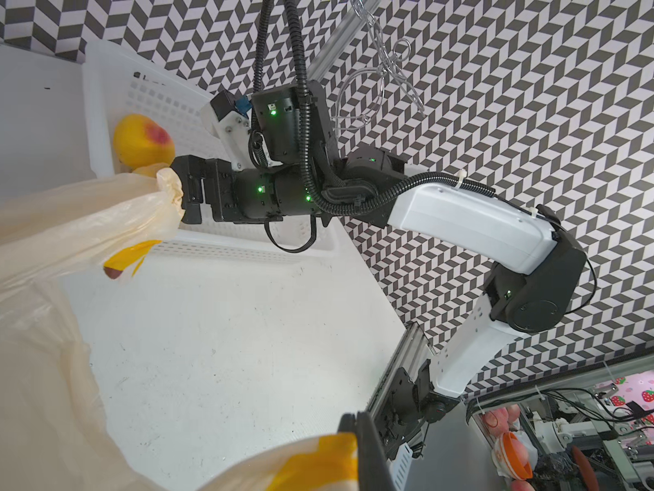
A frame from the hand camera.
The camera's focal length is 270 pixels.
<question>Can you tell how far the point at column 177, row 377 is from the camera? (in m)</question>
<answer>0.331</answer>
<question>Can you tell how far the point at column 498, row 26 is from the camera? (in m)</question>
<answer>0.587</answer>
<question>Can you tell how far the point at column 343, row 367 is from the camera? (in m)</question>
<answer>0.536</answer>
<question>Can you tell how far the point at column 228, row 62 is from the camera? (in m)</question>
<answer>0.608</answer>
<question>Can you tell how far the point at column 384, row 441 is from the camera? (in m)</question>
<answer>0.478</answer>
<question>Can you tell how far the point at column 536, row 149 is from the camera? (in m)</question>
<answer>0.597</answer>
